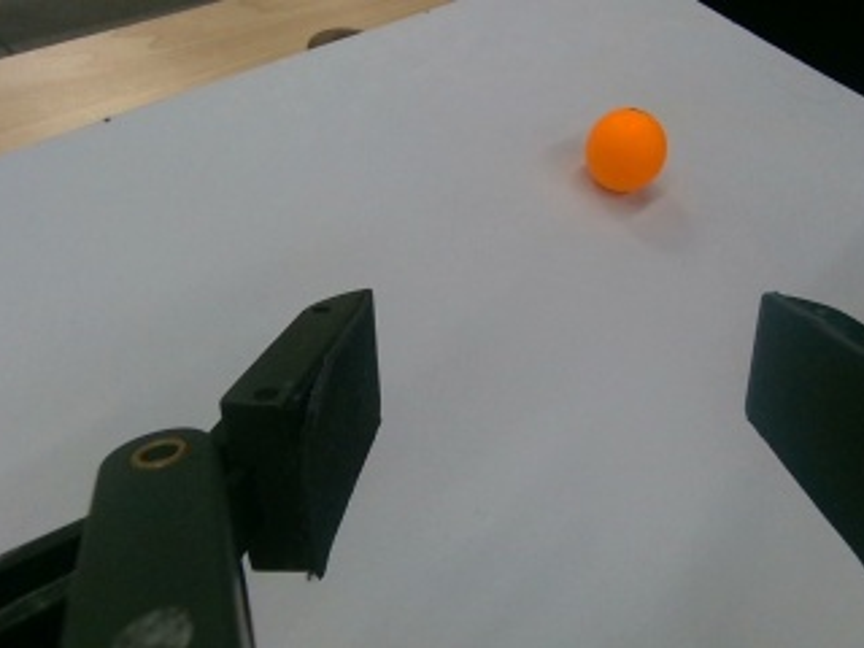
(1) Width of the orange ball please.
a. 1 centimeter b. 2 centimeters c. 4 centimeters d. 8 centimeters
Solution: c
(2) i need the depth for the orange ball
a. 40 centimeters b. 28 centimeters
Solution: b
